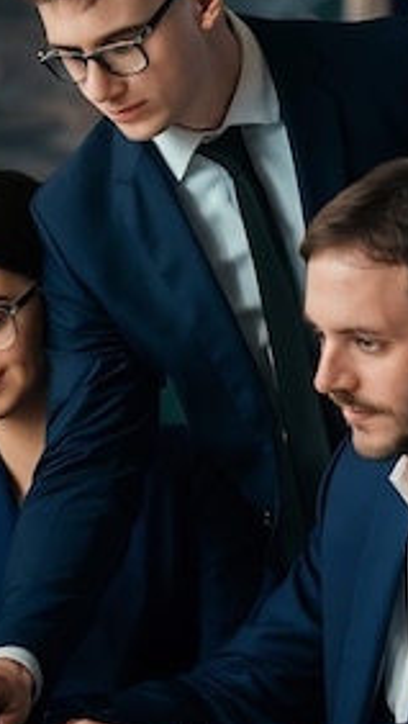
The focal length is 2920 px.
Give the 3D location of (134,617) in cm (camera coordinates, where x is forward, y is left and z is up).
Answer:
(356, 8, -31)

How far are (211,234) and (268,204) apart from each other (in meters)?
0.08

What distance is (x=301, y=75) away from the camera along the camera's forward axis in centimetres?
340

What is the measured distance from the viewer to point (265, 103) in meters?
3.40

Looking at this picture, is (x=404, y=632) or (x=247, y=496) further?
(x=247, y=496)

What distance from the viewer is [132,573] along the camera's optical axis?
356cm

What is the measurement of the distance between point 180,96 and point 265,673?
0.64 m

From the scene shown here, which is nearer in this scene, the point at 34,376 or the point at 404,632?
the point at 404,632

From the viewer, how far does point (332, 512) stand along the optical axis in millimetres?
3054

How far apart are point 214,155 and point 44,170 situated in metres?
6.76

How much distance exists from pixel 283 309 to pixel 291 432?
0.15 m

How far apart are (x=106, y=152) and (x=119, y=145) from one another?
0.03 metres

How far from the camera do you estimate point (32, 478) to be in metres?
3.56

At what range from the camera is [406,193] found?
289 cm

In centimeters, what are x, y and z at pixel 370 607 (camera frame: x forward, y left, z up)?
(291, -17, -24)

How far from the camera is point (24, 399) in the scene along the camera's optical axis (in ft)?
11.7

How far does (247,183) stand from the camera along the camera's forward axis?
337cm

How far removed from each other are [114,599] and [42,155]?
667 centimetres

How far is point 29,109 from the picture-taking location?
10.1 metres

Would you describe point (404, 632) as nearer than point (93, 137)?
Yes

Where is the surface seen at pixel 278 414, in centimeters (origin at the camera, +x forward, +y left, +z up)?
(344, -9, -6)
